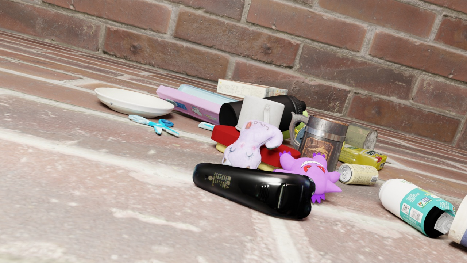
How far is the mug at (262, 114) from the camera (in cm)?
63.8
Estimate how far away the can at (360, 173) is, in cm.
65.1
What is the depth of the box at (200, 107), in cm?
85.3
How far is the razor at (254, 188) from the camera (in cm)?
41.8
